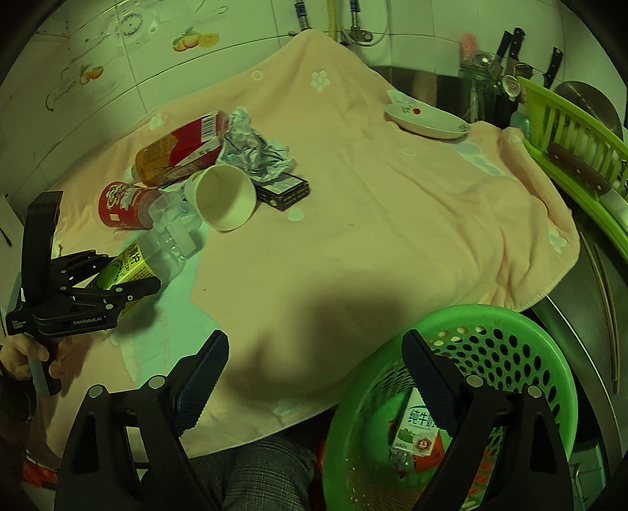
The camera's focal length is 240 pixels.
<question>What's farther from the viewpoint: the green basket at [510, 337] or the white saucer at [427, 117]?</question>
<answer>the white saucer</answer>
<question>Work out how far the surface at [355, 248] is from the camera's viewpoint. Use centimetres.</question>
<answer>around 21.4 centimetres</answer>
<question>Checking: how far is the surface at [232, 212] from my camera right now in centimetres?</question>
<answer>around 27.0 centimetres</answer>
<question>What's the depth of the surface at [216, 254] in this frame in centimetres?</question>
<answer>around 23.9 centimetres</answer>
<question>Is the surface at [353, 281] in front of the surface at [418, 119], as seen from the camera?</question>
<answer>yes</answer>
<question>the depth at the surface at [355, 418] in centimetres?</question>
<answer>around 16.2 centimetres</answer>
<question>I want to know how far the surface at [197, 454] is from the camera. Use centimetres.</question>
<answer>around 18.3 centimetres</answer>
